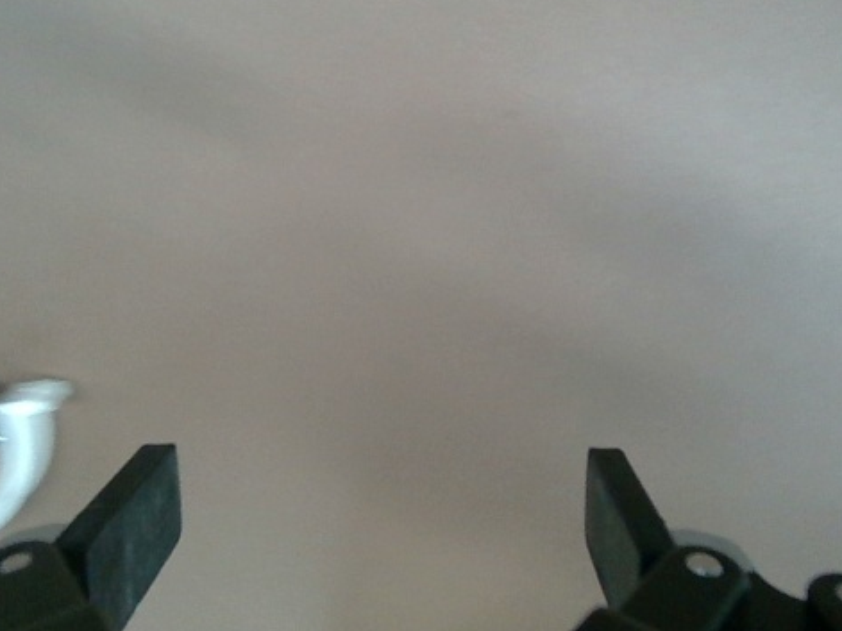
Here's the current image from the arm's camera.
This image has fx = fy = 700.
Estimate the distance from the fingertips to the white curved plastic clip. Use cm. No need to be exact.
about 33cm
